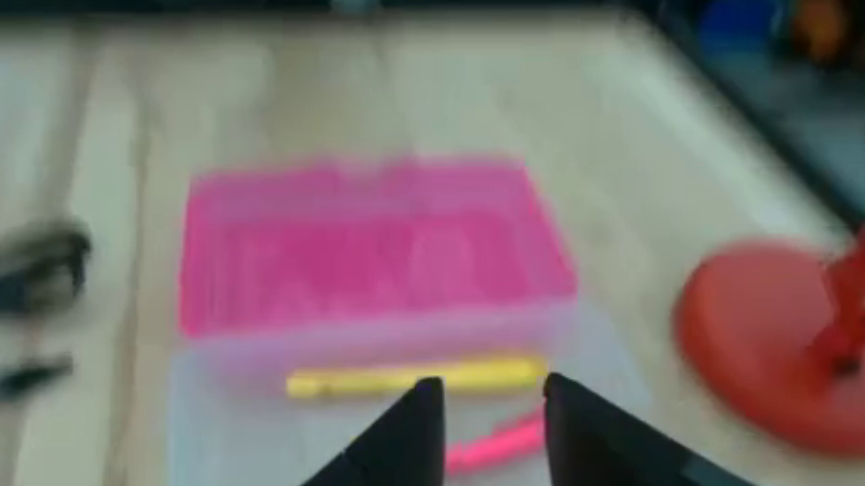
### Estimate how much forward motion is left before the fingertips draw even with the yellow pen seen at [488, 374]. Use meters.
0.193 meters

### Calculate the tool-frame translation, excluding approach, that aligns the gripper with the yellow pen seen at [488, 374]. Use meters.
right 0.019 meters, then down 0.097 meters

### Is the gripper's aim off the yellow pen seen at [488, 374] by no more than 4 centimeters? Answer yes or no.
no

